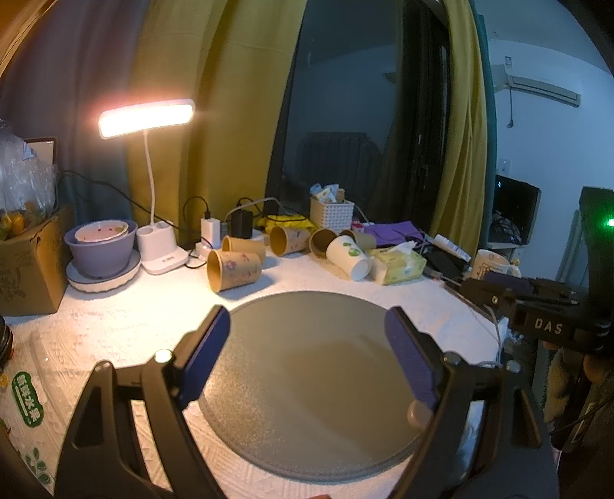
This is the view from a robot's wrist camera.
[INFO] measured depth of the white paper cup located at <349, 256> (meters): 0.466
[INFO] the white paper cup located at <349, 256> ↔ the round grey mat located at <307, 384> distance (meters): 0.284
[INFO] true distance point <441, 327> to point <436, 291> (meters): 0.131
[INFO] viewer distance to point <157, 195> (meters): 0.417
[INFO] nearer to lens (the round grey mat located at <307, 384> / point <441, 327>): round grey mat located at <307, 384>
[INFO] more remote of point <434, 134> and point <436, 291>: point <434, 134>
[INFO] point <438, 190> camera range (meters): 1.049
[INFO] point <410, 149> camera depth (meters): 1.085
